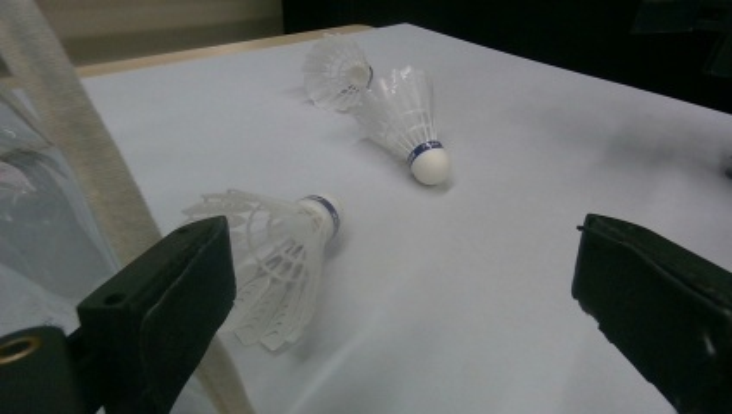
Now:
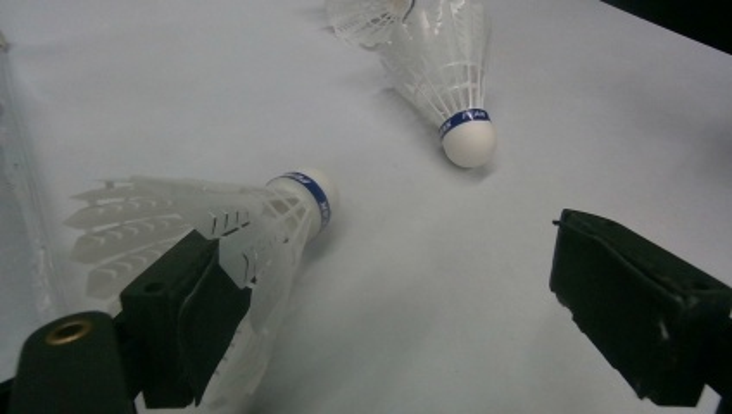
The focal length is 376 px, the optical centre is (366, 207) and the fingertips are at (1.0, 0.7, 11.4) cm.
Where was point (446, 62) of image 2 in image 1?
[404, 112]
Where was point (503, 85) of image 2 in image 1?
[449, 126]
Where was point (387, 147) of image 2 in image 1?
[370, 179]
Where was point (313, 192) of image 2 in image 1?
[326, 206]
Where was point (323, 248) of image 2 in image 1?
[335, 250]
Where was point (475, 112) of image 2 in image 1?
[432, 143]
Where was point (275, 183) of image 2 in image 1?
[300, 202]
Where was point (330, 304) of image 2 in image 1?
[349, 289]
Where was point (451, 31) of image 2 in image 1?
[404, 90]
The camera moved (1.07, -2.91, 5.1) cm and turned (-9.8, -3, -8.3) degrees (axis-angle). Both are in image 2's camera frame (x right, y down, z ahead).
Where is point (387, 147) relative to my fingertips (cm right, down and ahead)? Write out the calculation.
Match in image 1: (370, 179)
Lens distortion: small
With the camera's turn undone = (370, 179) rotated by (9.8, 3, 8.3) degrees = (399, 115)
Shift in y = 115 - 147 = -32 px
Pixels from centre = 115 - 207 = -92 px
Depth = (focal length × move down - pixels from centre × move ahead) / shift = (376 × (-2.91) - (-92) × 5.1) / (-32) = (-1094.16 - (-469.2)) / (-32) = -624.96 / (-32) = 19.5 cm
Right of the camera = (x - centre x) × depth / focal length = (387 - 366) × 19.5 / 376 = 1.1 cm
Down from the camera = (y - centre y) × depth / focal length = (147 - 207) × 19.5 / 376 = -3.1 cm
From the fingertips = (right, down, depth) - fingertips = (1.1, -3.1, 19.5) - (1.0, 0.7, 11.4) = (0.1, -3.8, 8.1) cm
Would the fingertips close on that exact spot? no
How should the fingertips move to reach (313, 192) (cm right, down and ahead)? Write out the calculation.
Match in image 1: (326, 206)
Lens distortion: small
With the camera's turn undone = (326, 206) rotated by (9.8, 3, 8.3) degrees = (351, 137)
Shift in y = 137 - 192 = -55 px
Pixels from centre = 137 - 207 = -70 px
Depth = (focal length × move down - pixels from centre × move ahead) / shift = (376 × (-2.91) - (-70) × 5.1) / (-55) = (-1094.16 - (-357)) / (-55) = -737.16 / (-55) = 13.4 cm
Right of the camera = (x - centre x) × depth / focal length = (313 - 366) × 13.4 / 376 = -1.9 cm
Down from the camera = (y - centre y) × depth / focal length = (192 - 207) × 13.4 / 376 = -0.5 cm
From the fingertips = (right, down, depth) - fingertips = (-1.9, -0.5, 13.4) - (1.0, 0.7, 11.4) = (-2.9, -1.2, 2.0) cm
Would the fingertips close on that exact spot? no
